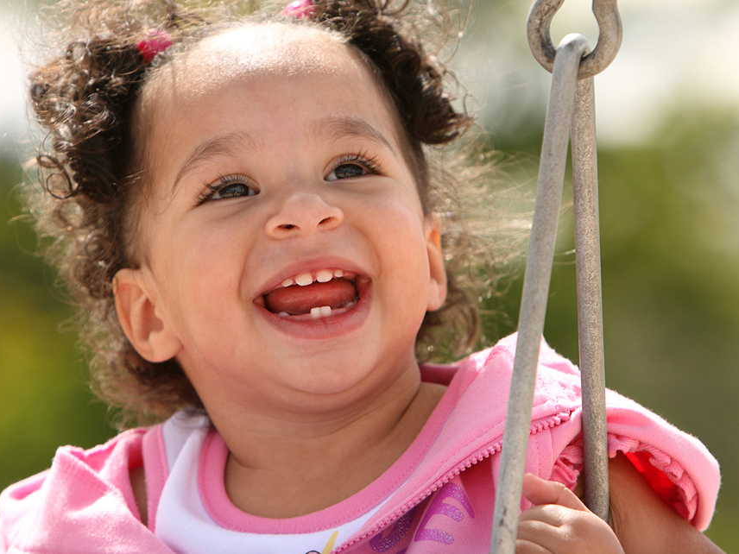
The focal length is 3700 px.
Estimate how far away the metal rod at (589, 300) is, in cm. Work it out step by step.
Edges: (581, 79), (598, 515)
Real span ≈ 15.2 cm
Span in the image = √((598 − 581)² + (515 − 79)²) = 436 px
Depth = focal length × real span ÷ span in the image = 3700 × 15.2 ÷ 436 = 129.0 cm
